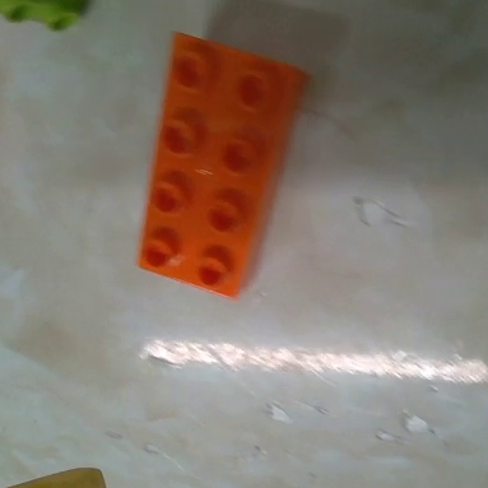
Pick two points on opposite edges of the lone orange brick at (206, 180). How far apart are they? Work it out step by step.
Real span ≈ 6.2 cm
Endpoints: (179, 279), (242, 51)
Span in pixels = √((242 − 179)² + (279 − 51)²) = 237 px
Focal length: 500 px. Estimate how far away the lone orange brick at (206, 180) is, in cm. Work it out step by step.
Distance from the camera = focal length × real span ÷ span in pixels = 500 × 6.2 ÷ 237 = 13.1 cm
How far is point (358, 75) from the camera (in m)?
0.13
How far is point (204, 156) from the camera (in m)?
0.13
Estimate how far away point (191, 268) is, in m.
0.14
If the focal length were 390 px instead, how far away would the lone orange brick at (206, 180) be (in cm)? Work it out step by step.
Distance from the camera = focal length × real span ÷ span in pixels = 390 × 6.2 ÷ 237 = 10.2 cm
